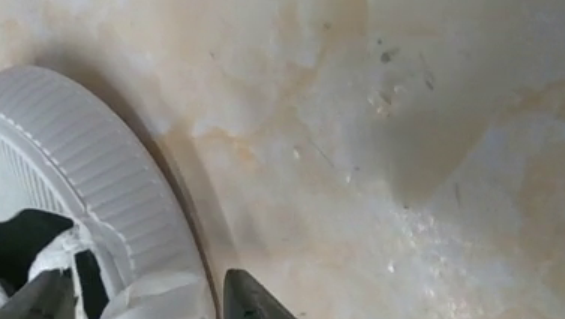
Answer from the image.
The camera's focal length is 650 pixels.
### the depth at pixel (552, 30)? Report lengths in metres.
0.135

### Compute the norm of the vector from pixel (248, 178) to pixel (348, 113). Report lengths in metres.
0.040

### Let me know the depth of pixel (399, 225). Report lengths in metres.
0.166

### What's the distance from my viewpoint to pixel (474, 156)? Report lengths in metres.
0.150

